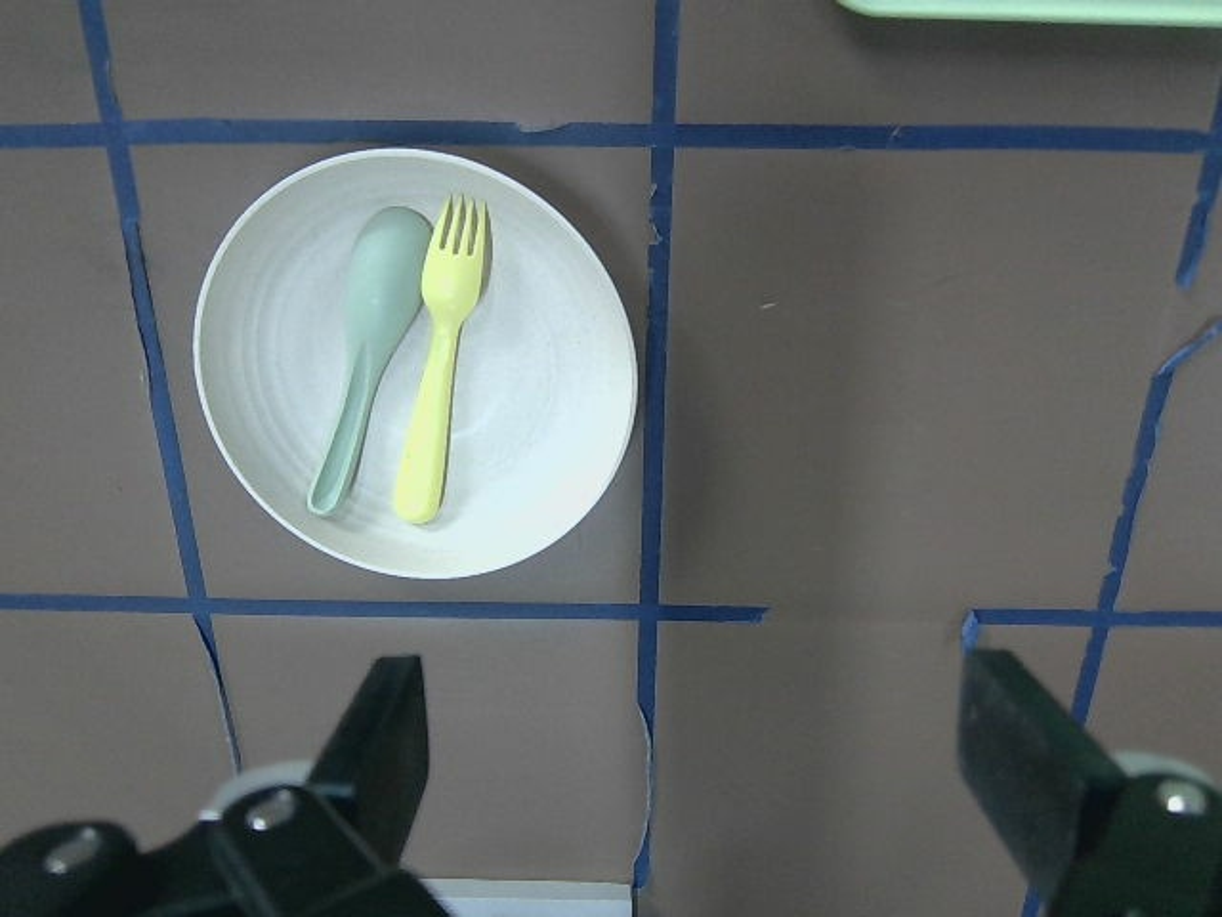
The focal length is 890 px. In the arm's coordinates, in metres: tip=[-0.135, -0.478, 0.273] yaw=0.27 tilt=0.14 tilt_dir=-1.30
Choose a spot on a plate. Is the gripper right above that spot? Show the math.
Plate: at (545, 383)
Spot straight below the gripper: (663, 336)
Offset right in the picture ≈ -0.055 m
Offset up in the picture ≈ -0.020 m
Picture right, in the arm's axes = (cos(yaw), sin(yaw)) = (cos(0.27), sin(0.27)) = (0.964, 0.267)
Picture up, in the arm's axes = (-sin(yaw), cos(yaw)) = (-0.267, 0.964)
Move = offset right · picture right + offset up · picture up = -0.055 · (0.964, 0.267) + (-0.020) · (-0.267, 0.964) = (-0.048, -0.034) m
New position = tip + move = (-0.135, -0.478) + (-0.048, -0.034) = (-0.183, -0.512) m
Distance to move = √((-0.048)² + (-0.034)²) = 0.059 m
Lined up (within 0.02 m)? 0.059 ≥ 0.02, so no
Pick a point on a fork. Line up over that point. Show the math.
Fork: at (451, 281)
Spot straight below the gripper: (663, 336)
Offset right in the picture ≈ -0.091 m
Offset up in the picture ≈ 0.030 m
Picture right, in the arm's axes = (cos(yaw), sin(yaw)) = (cos(0.27), sin(0.27)) = (0.964, 0.267)
Picture up, in the arm's axes = (-sin(yaw), cos(yaw)) = (-0.267, 0.964)
Move = offset right · picture right + offset up · picture up = -0.091 · (0.964, 0.267) + 0.030 · (-0.267, 0.964) = (-0.096, 0.005) m
New position = tip + move = (-0.135, -0.478) + (-0.096, 0.005) = (-0.231, -0.473) m
Distance to move = √((-0.096)² + 0.005²) = 0.096 m
Already lined up (within 0.02 m)? 0.096 ≥ 0.02, so no
